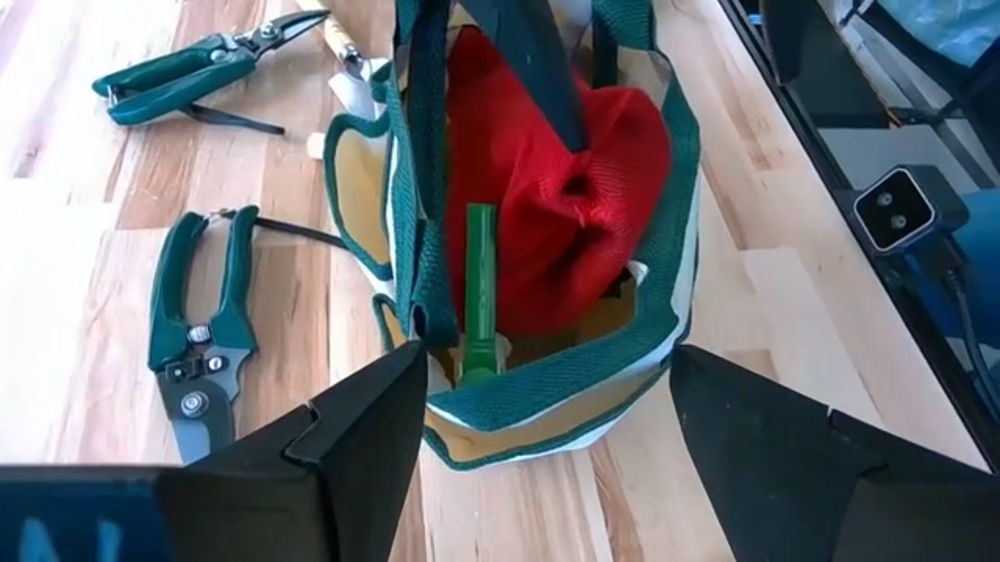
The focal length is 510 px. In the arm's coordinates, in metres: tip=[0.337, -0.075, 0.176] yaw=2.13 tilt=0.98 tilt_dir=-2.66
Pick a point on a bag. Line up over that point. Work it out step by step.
Bag: pixel (547, 406)
Spot straight below the gripper: (525, 436)
Offset right in the image ~ 0.006 m
Offset up in the image ~ 0.007 m
Image right, in the arm's axes = (cos(yaw), sin(yaw)) = (cos(2.13), sin(2.13)) = (-0.531, 0.848)
Image up, in the arm's axes = (-sin(yaw), cos(yaw)) = (-0.848, -0.531)
Move = offset right * image right + offset up * image up = 0.006 * (-0.531, 0.848) + 0.007 * (-0.848, -0.531) = (-0.009, 0.001) m
Goal = tip + move = (0.337, -0.075) + (-0.009, 0.001) = (0.328, -0.074) m
Length of the move = sqrt((-0.009)**2 + 0.001**2) = 0.009 m
Lined up before the move (within 0.02 m)? 0.009 < 0.02, so yes
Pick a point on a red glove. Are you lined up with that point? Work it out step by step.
Red glove: pixel (574, 200)
Spot straight below the gripper: (525, 436)
Offset right in the image ~ 0.014 m
Offset up in the image ~ 0.067 m
Image right, in the arm's axes = (cos(yaw), sin(yaw)) = (cos(2.13), sin(2.13)) = (-0.531, 0.848)
Image up, in the arm's axes = (-sin(yaw), cos(yaw)) = (-0.848, -0.531)
Move = offset right * image right + offset up * image up = 0.014 * (-0.531, 0.848) + 0.067 * (-0.848, -0.531) = (-0.064, -0.024) m
Goal = tip + move = (0.337, -0.075) + (-0.064, -0.024) = (0.273, -0.099) m
Length of the move = sqrt((-0.064)**2 + (-0.024)**2) = 0.068 m
Lined up (within 0.02 m)? 0.068 >= 0.02, so no
